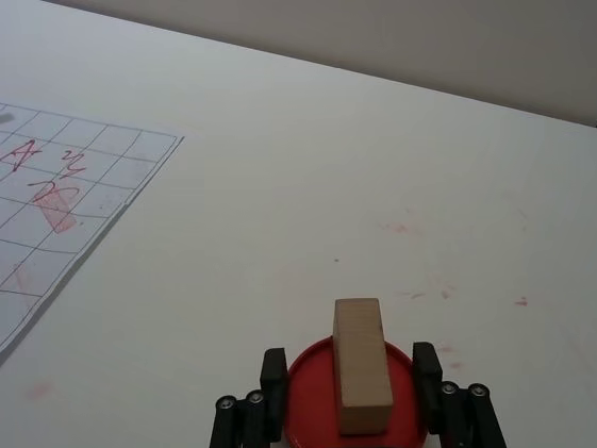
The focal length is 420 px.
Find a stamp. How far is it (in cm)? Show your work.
Position in the image: (361, 367)
Endpoints: (356, 298), (367, 434)
Size in the image = √((367 − 356)² + (434 − 298)²) = 136 px
Actual size ≈ 5.2 cm
Depth = focal length × actual size / size in the image = 420 × 5.2 / 136 = 16.1 cm
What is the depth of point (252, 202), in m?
0.272
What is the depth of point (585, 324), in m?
0.233
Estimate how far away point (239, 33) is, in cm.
40.2
